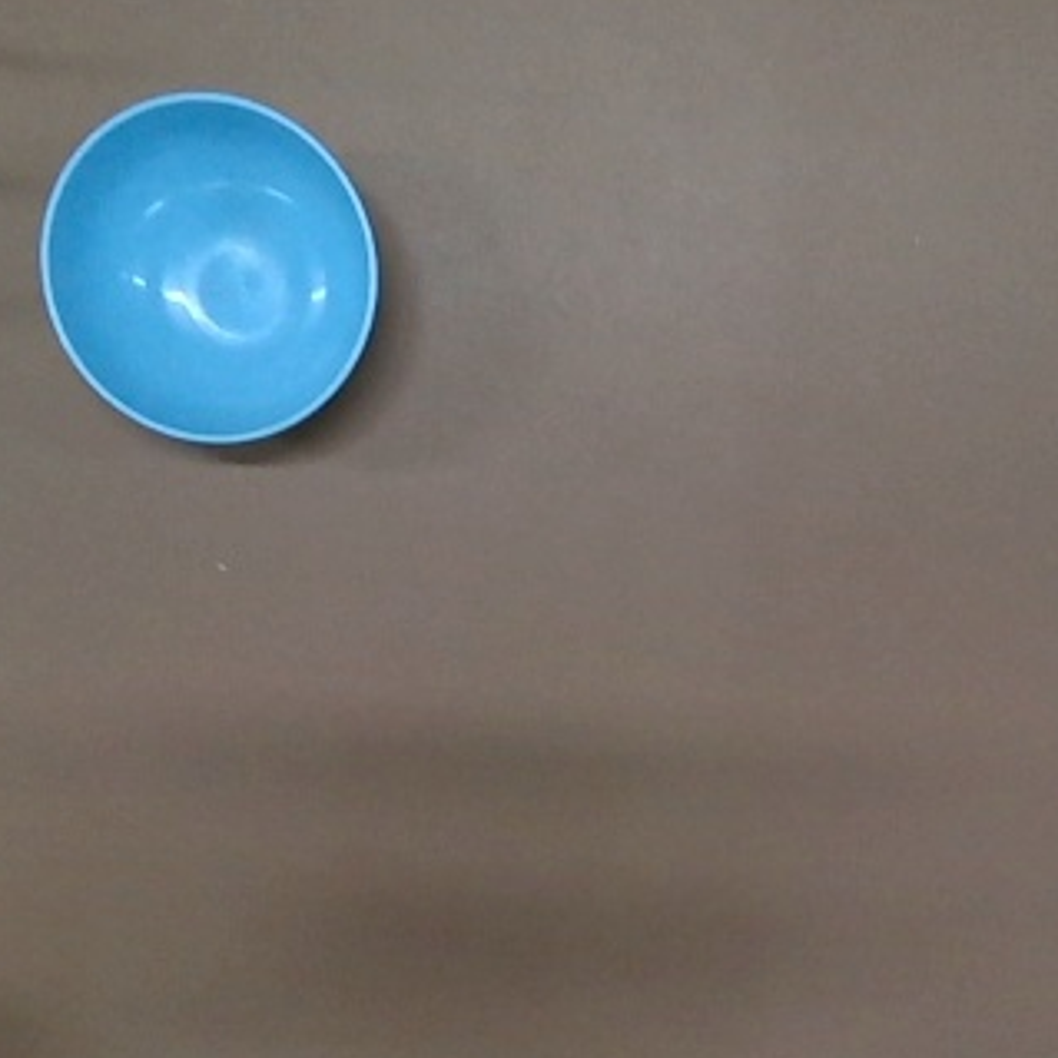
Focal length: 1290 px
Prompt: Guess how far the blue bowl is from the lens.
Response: 21.4 inches

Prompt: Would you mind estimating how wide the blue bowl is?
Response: 5.2 inches

